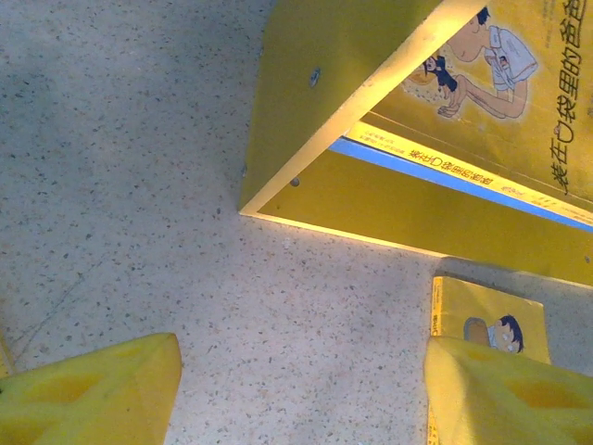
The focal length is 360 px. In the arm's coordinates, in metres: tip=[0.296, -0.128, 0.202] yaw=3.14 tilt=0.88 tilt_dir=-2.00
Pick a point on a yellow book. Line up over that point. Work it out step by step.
Yellow book: at (478, 314)
Where the gripper would land: (183, 342)
Gap right in the picture ≈ 0.284 m
Gap up in the picture ≈ 0.025 m
Picture right, in the arm's axes = (cos(yaw), sin(yaw)) = (cos(3.14), sin(3.14)) = (-1.000, 0.002)
Picture up, in the arm's axes = (-sin(yaw), cos(yaw)) = (-0.002, -1.000)
Move = gap right * picture right + gap up * picture up = 0.284 * (-1.000, 0.002) + 0.025 * (-0.002, -1.000) = (-0.284, -0.024) m
Target = tip + move = (0.296, -0.128) + (-0.284, -0.024) = (0.012, -0.152) m
Length of the move = sqrt((-0.284)^2 + (-0.024)^2) = 0.285 m
Lined up to begin with (within 0.02 m)? 0.285 >= 0.02, so no
